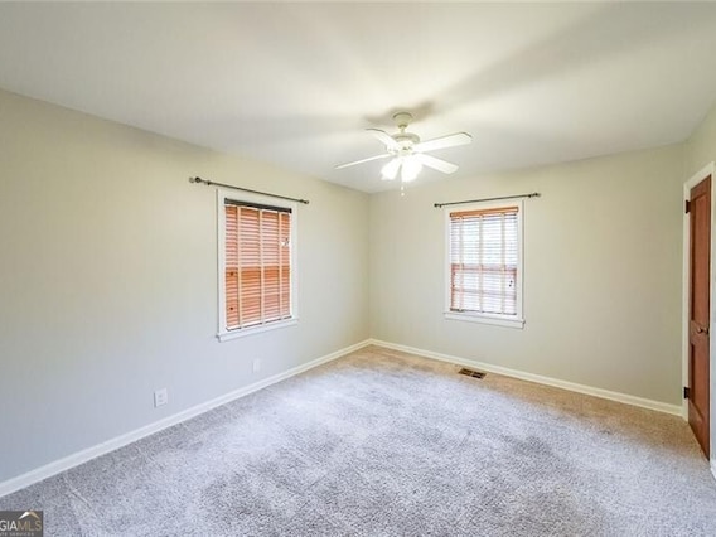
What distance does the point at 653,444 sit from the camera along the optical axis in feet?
7.59

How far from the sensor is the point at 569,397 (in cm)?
312

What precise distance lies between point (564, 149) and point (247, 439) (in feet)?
12.1

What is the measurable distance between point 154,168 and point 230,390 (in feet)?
6.92

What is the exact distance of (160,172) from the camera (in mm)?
2688

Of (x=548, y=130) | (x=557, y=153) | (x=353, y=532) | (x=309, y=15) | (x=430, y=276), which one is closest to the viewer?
(x=309, y=15)

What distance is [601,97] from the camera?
1988 millimetres

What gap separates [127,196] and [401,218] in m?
3.15

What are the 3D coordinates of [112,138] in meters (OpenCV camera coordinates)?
(-1.79, -0.96, 2.42)

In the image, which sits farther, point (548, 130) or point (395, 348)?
point (395, 348)

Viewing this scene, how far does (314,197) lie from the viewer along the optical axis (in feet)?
13.2

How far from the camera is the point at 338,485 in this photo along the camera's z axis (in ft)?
6.47

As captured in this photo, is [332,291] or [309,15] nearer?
[309,15]

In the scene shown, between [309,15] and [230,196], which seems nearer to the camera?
[309,15]

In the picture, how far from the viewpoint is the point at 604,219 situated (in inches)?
121

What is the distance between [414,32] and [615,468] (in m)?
2.87

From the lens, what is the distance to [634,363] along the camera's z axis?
2.96 m

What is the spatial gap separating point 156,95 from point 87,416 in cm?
223

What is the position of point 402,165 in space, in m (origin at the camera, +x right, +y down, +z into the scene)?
(0.35, -0.80, 2.50)

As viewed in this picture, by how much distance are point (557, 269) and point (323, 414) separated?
2.80 metres

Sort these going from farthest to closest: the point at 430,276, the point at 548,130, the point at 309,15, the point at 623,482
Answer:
the point at 430,276
the point at 548,130
the point at 623,482
the point at 309,15

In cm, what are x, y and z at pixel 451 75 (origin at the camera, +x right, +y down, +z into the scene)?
(52, -107, 177)

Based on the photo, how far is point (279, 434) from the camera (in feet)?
8.41
